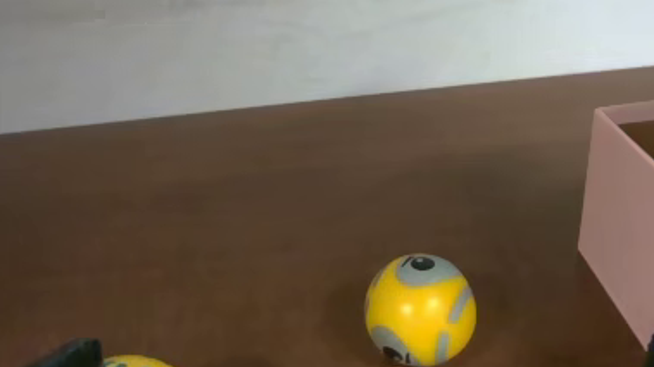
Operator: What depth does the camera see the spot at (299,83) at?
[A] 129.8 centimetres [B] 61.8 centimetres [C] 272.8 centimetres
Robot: B
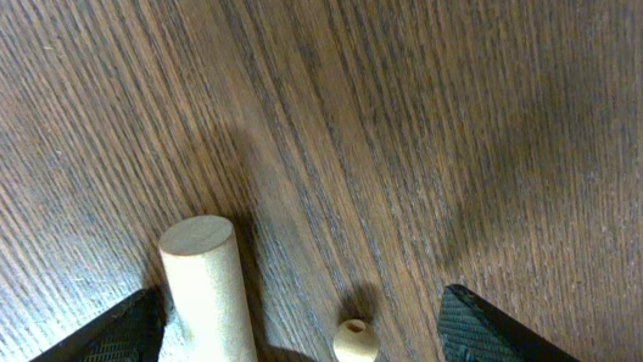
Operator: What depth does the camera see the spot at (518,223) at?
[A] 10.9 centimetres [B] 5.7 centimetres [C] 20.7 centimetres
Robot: A
